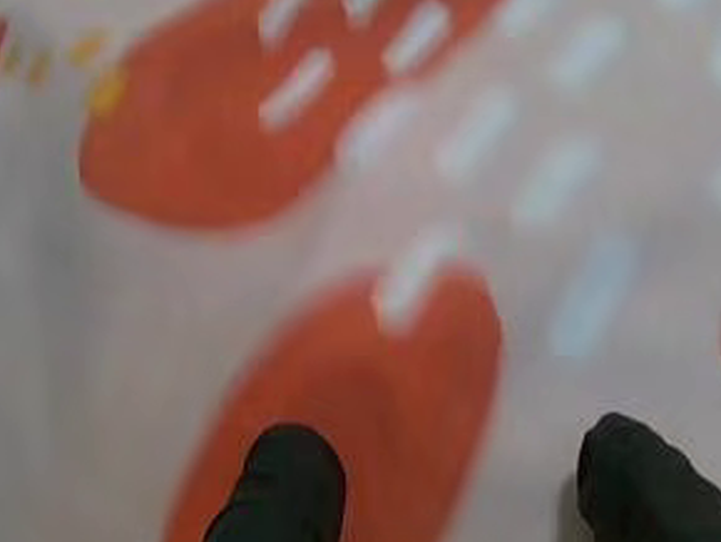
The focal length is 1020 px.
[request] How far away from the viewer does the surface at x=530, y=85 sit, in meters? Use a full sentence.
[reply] From where the picture was taken, the surface at x=530, y=85 is about 0.147 meters away.
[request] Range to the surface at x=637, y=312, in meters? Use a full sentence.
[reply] From where the picture was taken, the surface at x=637, y=312 is about 0.127 meters away.
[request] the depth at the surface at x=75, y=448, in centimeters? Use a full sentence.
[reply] From the lens, the surface at x=75, y=448 is about 14.6 centimeters away.
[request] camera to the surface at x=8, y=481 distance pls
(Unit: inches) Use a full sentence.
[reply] From the viewpoint of this photo, the surface at x=8, y=481 is 5.9 inches away.
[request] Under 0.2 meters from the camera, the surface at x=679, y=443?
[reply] Yes
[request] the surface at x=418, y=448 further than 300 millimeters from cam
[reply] No
